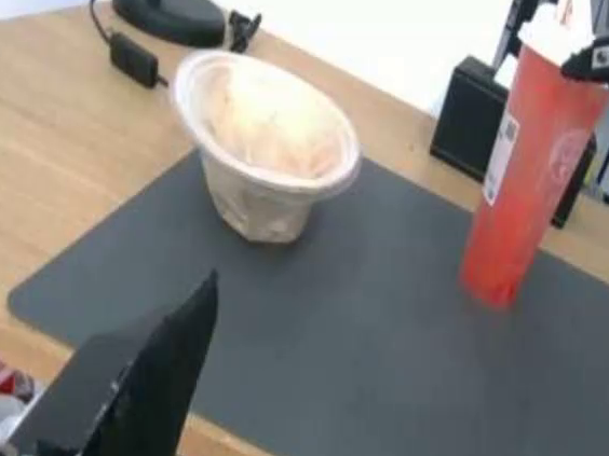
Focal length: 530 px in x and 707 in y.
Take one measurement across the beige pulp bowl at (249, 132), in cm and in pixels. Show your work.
True span ≈ 15.2 cm
Edges: (179, 65), (320, 201)
Apparent span = √((320 - 179)² + (201 - 65)²) = 196 px
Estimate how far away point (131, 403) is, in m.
0.096
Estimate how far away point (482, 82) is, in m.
0.675
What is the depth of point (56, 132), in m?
0.423
